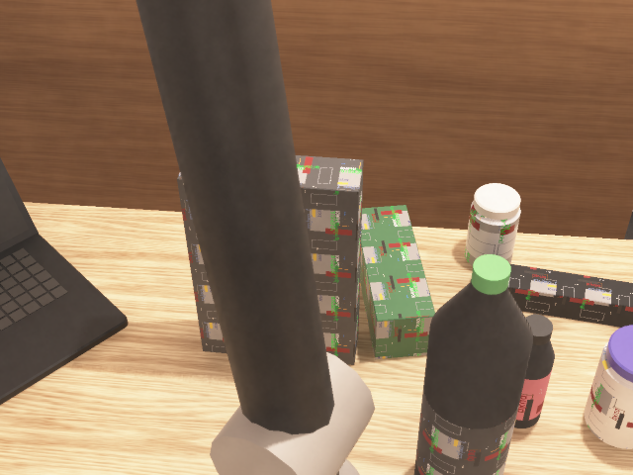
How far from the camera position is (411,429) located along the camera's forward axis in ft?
3.21

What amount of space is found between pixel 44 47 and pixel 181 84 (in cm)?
99.8

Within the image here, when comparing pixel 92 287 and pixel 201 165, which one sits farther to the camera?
pixel 92 287

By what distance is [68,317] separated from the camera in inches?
42.97

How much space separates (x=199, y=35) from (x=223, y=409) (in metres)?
0.57

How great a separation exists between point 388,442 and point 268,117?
50.8 centimetres

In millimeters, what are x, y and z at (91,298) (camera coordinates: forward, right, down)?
(1114, -279, 75)

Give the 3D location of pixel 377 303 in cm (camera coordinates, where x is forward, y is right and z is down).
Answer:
(102.6, 6.9, 7.5)

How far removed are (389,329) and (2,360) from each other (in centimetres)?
44.8

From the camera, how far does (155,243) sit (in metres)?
1.20

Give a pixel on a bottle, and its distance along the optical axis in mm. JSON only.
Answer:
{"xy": [474, 376], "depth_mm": 745}

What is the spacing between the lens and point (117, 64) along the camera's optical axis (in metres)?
1.46

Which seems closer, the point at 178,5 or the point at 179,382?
the point at 178,5

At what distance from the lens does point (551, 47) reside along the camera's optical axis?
53.19 inches

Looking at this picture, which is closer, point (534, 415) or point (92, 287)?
point (534, 415)

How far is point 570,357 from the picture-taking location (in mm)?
1050

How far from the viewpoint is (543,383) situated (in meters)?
0.93

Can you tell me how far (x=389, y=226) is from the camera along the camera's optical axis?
1.12 metres
